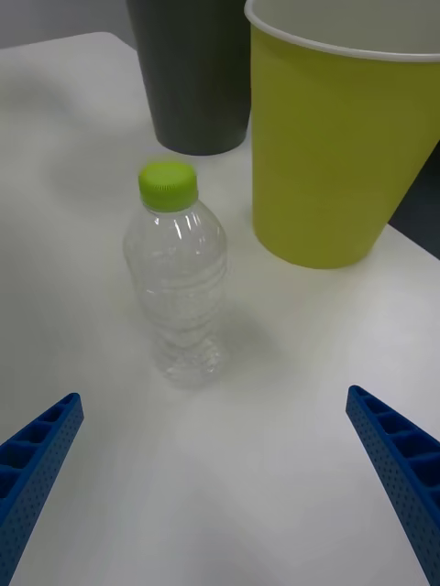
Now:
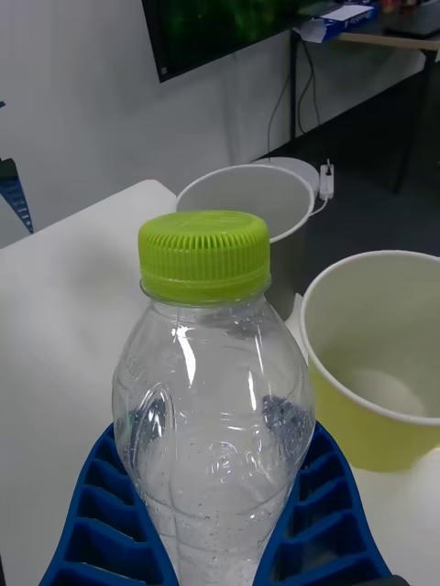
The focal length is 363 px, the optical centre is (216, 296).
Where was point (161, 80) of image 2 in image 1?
out of view
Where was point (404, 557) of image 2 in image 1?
[334, 334]
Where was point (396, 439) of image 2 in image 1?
[346, 139]
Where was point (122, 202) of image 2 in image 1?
[67, 45]
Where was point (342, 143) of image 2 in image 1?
hidden
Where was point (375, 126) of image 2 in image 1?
hidden
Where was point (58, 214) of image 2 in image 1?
out of view
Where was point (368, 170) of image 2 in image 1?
hidden
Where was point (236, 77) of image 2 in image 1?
out of view
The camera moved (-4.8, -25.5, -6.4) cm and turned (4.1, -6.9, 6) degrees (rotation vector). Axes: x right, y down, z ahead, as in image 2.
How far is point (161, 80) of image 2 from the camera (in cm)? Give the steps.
Match in image 1: out of view, so can't triangulate
Depth by eye ≈ 148.3 cm
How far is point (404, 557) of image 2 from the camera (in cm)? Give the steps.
Match in image 1: (334, 334)
Lens distortion: too large to triangulate
Depth by eye ≈ 41.6 cm
